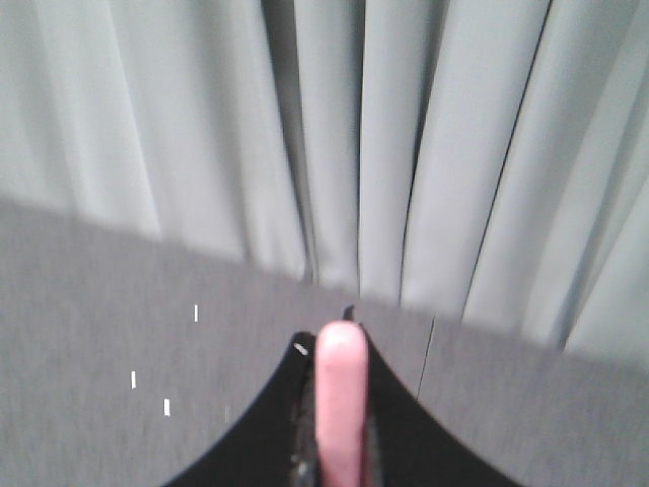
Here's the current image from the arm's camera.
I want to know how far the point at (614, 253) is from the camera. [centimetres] approximately 46.5 cm
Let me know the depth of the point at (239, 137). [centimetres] approximately 55.7 cm
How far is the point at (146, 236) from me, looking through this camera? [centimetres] approximately 64.8 cm
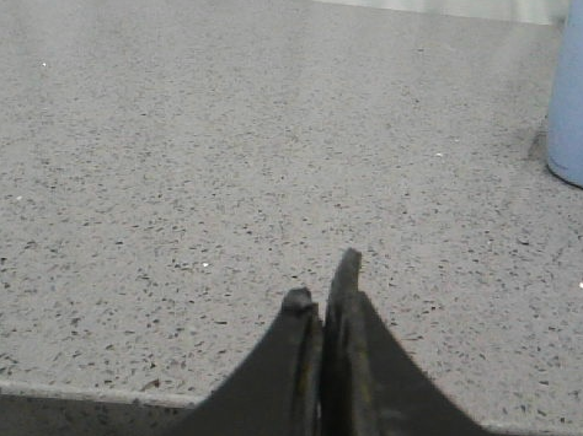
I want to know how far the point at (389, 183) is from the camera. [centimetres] approximately 32.6 cm
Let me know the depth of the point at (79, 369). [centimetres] approximately 19.9 cm
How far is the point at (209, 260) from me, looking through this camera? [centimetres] approximately 25.3 cm
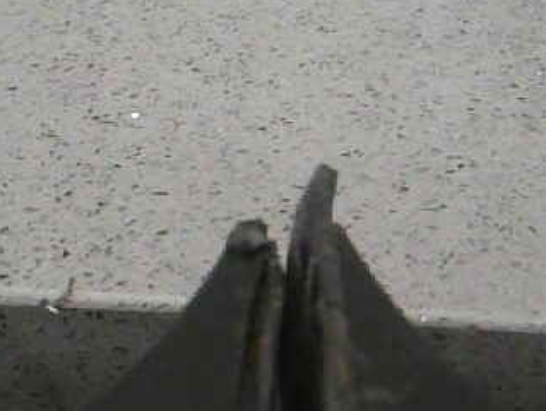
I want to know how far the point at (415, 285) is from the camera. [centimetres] approximately 19.4 cm
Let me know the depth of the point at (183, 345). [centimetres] approximately 8.7 cm
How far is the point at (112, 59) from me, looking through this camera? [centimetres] approximately 26.6 cm
